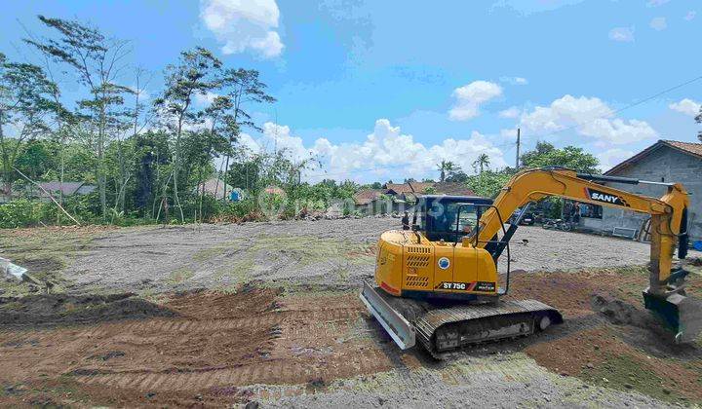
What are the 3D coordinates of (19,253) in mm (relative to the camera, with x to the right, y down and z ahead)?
(-11927, 1774, 13844)

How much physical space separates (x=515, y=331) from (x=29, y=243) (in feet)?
61.1

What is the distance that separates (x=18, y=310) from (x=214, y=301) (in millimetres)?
3806

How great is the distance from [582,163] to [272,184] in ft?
73.3

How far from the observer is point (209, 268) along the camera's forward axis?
12.1 metres

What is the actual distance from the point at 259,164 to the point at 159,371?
1044 inches

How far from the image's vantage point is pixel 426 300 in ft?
20.3

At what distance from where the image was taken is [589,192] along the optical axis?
258 inches

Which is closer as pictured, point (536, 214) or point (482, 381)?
point (482, 381)

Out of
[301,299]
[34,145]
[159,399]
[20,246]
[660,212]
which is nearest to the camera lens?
[159,399]

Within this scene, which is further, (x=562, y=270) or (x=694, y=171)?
(x=694, y=171)

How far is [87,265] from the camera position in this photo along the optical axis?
1229 centimetres

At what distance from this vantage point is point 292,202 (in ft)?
96.1

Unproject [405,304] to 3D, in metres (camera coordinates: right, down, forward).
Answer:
(0.87, 1.61, 6.20)

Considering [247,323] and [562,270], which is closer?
[247,323]

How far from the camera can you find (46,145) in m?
25.0

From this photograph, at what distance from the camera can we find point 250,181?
32.1 meters

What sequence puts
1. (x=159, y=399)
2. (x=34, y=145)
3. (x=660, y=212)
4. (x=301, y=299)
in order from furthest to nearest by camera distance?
1. (x=34, y=145)
2. (x=301, y=299)
3. (x=660, y=212)
4. (x=159, y=399)

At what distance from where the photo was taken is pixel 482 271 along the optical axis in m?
5.97

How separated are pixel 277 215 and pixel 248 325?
20.1 metres

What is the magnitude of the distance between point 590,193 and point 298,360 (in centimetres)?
552

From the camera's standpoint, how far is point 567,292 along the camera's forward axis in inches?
354

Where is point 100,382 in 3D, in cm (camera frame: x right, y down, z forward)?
(-329, 234, 505)
